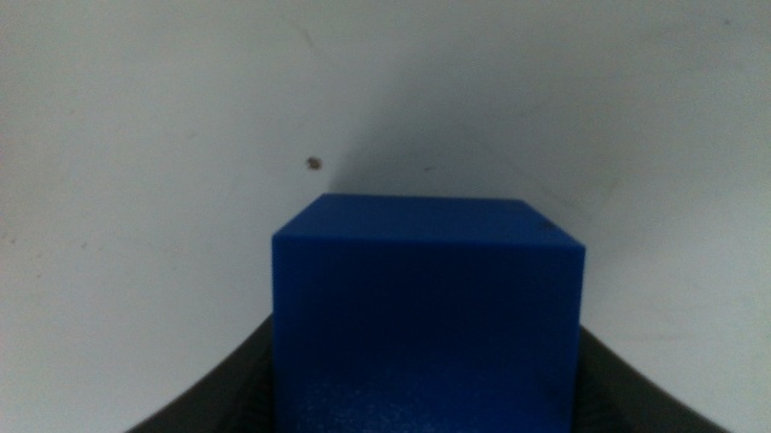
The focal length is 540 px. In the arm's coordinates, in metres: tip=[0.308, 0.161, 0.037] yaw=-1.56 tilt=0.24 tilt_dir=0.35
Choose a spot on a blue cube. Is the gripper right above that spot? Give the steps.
Blue cube: at (428, 314)
Where the gripper would land: (416, 360)
Error right in the picture ≈ 0.003 m
Error up in the picture ≈ 0.017 m
Picture right, in the arm's axes = (cos(yaw), sin(yaw)) = (cos(-1.56), sin(-1.56)) = (0.011, -1.000)
Picture up, in the arm's axes = (-sin(yaw), cos(yaw)) = (1.000, 0.011)
Move = error right × picture right + error up × picture up = 0.003 × (0.011, -1.000) + 0.017 × (1.000, 0.011) = (0.017, -0.003) m
Target = tip + move = (0.308, 0.161) + (0.017, -0.003) = (0.325, 0.158) m
Length of the move = √(0.017² + (-0.003)²) = 0.017 m
Lined up (within 0.02 m)? 0.017 < 0.02, so yes
